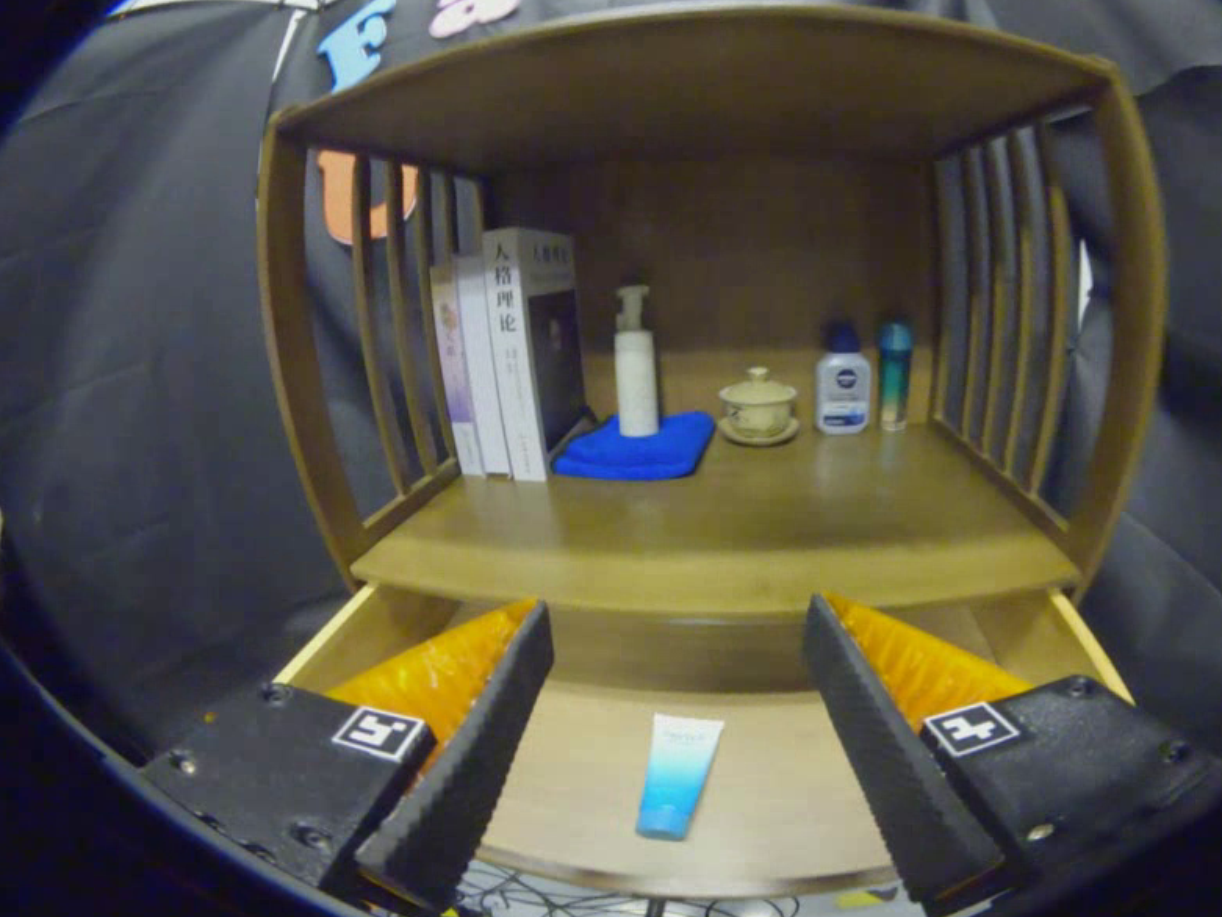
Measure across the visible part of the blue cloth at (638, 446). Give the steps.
Real size ≈ 14.3 cm
Endpoints: (566, 450), (708, 444)
Apparent size = sqrt((708 - 566)^2 + (450 - 444)^2) = 142 px
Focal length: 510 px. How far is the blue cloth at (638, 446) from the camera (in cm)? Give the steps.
Depth = focal length * real size / apparent size = 510 * 14.3 / 142 = 51.4 cm
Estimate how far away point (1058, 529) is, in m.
0.279
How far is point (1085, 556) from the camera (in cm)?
23.9
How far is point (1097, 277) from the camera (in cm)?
68.1
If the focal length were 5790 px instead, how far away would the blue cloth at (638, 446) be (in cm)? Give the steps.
Depth = focal length * real size / apparent size = 5790 * 14.3 / 142 = 583.1 cm
